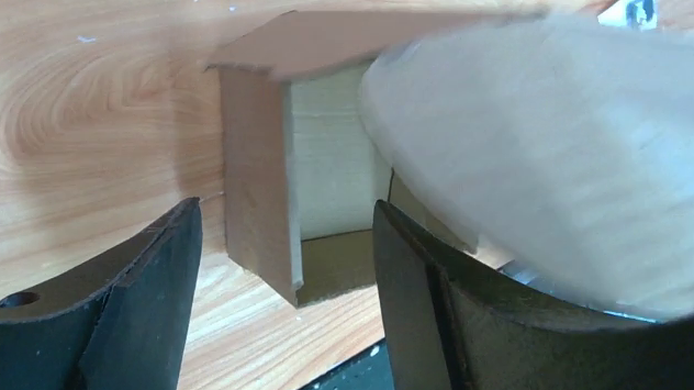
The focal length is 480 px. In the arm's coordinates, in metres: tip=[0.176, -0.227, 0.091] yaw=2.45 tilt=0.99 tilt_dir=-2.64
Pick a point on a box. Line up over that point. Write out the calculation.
Box: at (306, 170)
Going straight down, the gripper lands at: (198, 189)
Offset right in the picture: about 0.059 m
Offset up in the picture: about 0.009 m
Picture right, in the arm's axes = (cos(yaw), sin(yaw)) = (cos(2.45), sin(2.45)) = (-0.770, 0.638)
Picture up, in the arm's axes = (-sin(yaw), cos(yaw)) = (-0.638, -0.770)
Move = offset right * picture right + offset up * picture up = 0.059 * (-0.770, 0.638) + 0.009 * (-0.638, -0.770) = (-0.051, 0.031) m
New position = tip + move = (0.176, -0.227) + (-0.051, 0.031) = (0.125, -0.196) m
Length of the move = sqrt((-0.051)^2 + 0.031^2) = 0.060 m
Lined up before moving (within 0.02 m)? 0.060 >= 0.02, so no
